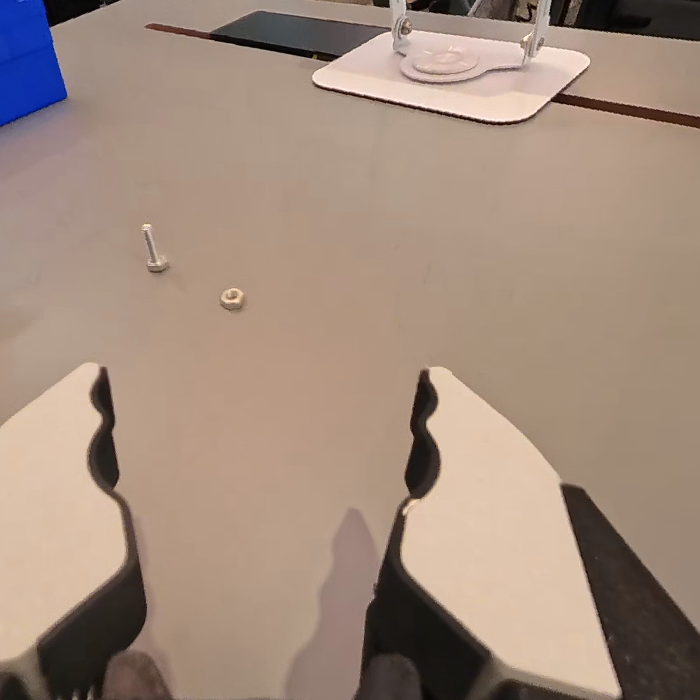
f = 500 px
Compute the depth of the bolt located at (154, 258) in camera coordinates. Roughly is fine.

32 centimeters.

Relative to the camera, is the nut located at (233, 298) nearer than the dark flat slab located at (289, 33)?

yep

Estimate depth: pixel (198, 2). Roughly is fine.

Depth: 77 centimeters.

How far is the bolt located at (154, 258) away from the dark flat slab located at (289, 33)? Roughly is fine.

About 47 centimeters apart.

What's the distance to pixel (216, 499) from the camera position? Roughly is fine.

Close to 21 centimeters.

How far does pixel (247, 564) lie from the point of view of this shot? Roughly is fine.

Roughly 19 centimeters from the viewpoint.

